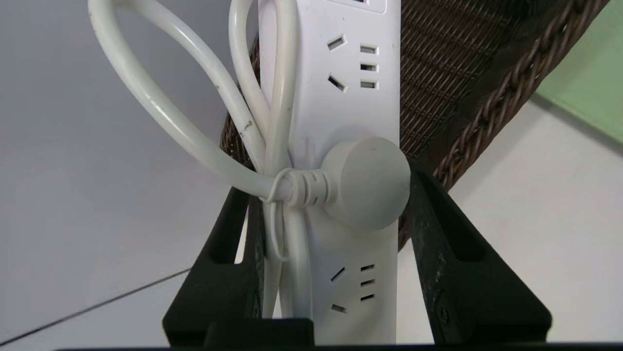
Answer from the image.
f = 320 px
Measured point to point, the surface at column 443, row 94 and the power strip at column 350, row 112 are nineteen centimetres apart.
The surface at column 385, row 168 is at a depth of twelve centimetres.
The z-distance from the camera to the power strip at column 350, row 112 is twelve centimetres.
The surface at column 443, row 94 sits twenty-eight centimetres from the camera.
How much farther the surface at column 32, row 132 is than the surface at column 299, row 114 from the camera: eighteen centimetres.
The camera depth at the surface at column 440, row 80 is twenty-eight centimetres.
The range from the camera to the surface at column 126, row 180 is thirty-six centimetres.
